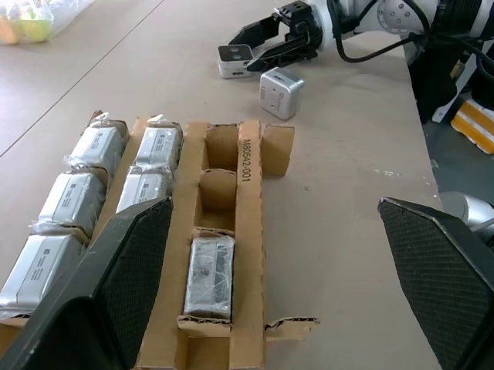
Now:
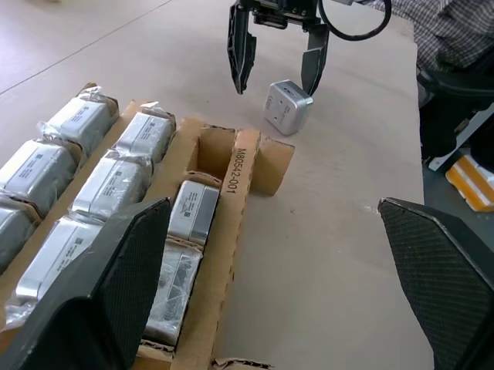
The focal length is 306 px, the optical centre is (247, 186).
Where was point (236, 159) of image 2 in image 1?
[244, 150]
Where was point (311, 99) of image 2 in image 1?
[302, 81]
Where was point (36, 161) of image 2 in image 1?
[72, 190]
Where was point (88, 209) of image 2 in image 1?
hidden
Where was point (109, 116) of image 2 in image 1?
[121, 138]
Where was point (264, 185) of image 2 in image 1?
[274, 168]
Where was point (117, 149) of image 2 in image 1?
[138, 164]
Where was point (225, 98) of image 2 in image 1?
[221, 97]
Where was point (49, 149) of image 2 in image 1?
[79, 178]
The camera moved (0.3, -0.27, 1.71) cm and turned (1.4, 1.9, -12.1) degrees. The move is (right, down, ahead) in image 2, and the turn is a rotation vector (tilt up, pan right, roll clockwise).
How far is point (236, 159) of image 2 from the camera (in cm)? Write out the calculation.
Match in image 1: (244, 150)
Lens distortion: small
With the camera's turn undone = (244, 150) rotated by (-1.4, -1.9, 12.1) degrees = (241, 157)
Parallax in x = 241 - 236 = 5 px, too small to triangulate
Depth by eye ~ 20.1 cm
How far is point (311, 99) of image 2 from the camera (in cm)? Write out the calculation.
Match in image 1: (302, 81)
Lens distortion: small
With the camera's turn undone = (302, 81) rotated by (-1.4, -1.9, 12.1) degrees = (311, 102)
Parallax in y = 102 - 99 = 3 px, too small to triangulate
Depth by eye ~ 26.2 cm
